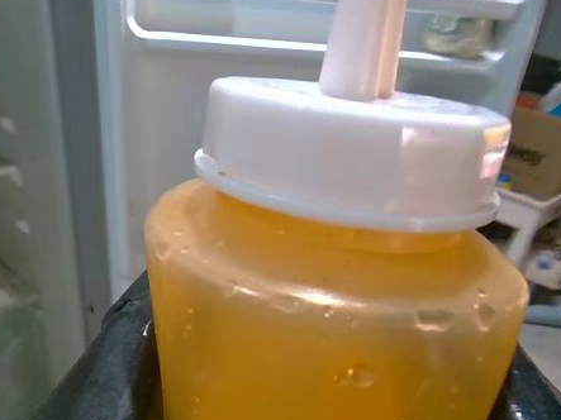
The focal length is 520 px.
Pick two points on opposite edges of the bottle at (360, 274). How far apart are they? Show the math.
True size ≈ 4.6 cm
Edges: (151, 287), (511, 265)
Size in the image = √((511 − 151)² + (287 − 265)²) = 361 px
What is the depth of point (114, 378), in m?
0.061
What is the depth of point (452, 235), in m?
0.062
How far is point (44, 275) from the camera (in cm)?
66.4
